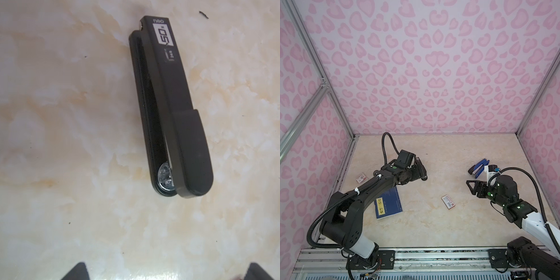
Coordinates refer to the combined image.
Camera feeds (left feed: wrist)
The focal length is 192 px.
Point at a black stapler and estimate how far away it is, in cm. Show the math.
Position in the image: (171, 112)
Endpoints: (156, 17), (185, 197)
Apparent span = √((185 - 156)² + (197 - 17)²) = 182 px
Physical span ≈ 14.3 cm
Depth = focal length · physical span / apparent span = 192 · 14.3 / 182 = 15.1 cm
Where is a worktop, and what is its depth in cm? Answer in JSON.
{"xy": [32, 112], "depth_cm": 15.5}
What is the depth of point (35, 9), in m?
0.154
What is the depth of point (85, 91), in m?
0.170
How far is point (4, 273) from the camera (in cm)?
15.0
